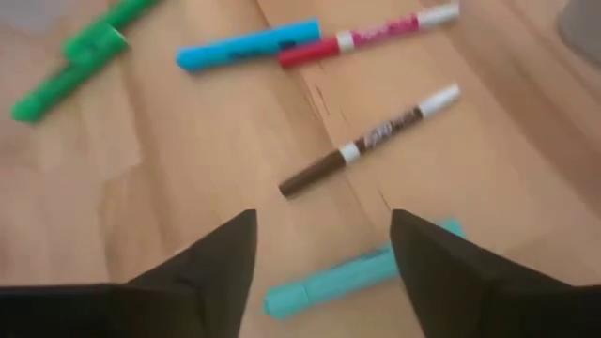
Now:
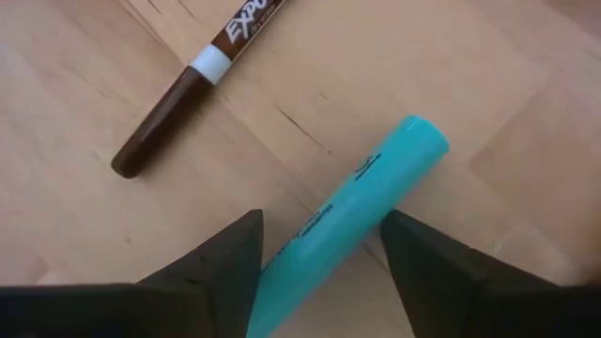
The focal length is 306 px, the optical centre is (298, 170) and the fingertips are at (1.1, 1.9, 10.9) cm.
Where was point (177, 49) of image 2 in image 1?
[332, 137]
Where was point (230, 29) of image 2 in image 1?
[366, 139]
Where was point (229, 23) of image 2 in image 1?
[367, 135]
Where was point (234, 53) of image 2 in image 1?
[364, 151]
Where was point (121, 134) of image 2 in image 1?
[286, 172]
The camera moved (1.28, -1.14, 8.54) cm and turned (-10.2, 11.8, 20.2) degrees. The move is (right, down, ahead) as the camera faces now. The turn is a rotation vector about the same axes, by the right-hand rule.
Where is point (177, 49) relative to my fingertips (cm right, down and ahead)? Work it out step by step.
Match in image 1: (332, 137)
Lens distortion: small
Corrected for the turn = (332, 137) rotated by (10.2, -11.8, -20.2) degrees = (246, 82)
Shift in x = 246 - 177 = 69 px
Pixels from centre = 246 - 298 = -52 px
Depth = (focal length · move right - pixels from centre · move ahead) / shift = (306 · 1.28 - (-52) · 8.54) / 69 = (391.68 - (-444.08)) / 69 = 835.76 / 69 = 12.1 cm
Right of the camera = (x - centre x) · depth / focal length = (177 - 298) · 12.1 / 306 = -4.8 cm
Down from the camera = (y - centre y) · depth / focal length = (49 - 170) · 12.1 / 306 = -4.8 cm
From the fingertips = (right, down, depth) - fingertips = (-4.8, -4.8, 12.1) - (1.1, 1.9, 10.9) = (-5.9, -6.7, 1.2) cm
Between the fingers? no
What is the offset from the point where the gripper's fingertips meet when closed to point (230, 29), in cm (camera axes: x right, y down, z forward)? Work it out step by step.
Match in image 1: (366, 139)
Lens distortion: small
Corrected for the turn = (366, 139) rotated by (10.2, -11.8, -20.2) degrees = (280, 73)
Shift in x = 280 - 230 = 50 px
Pixels from centre = 280 - 298 = -18 px
Depth = (focal length · move right - pixels from centre · move ahead) / shift = (306 · 1.28 - (-18) · 8.54) / 50 = (391.68 - (-153.72)) / 50 = 545.4 / 50 = 10.9 cm
Right of the camera = (x - centre x) · depth / focal length = (230 - 298) · 10.9 / 306 = -2.4 cm
Down from the camera = (y - centre y) · depth / focal length = (29 - 170) · 10.9 / 306 = -5.0 cm
From the fingertips = (right, down, depth) - fingertips = (-2.4, -5.0, 10.9) - (1.1, 1.9, 10.9) = (-3.5, -6.9, 0.0) cm
Between the fingers? no
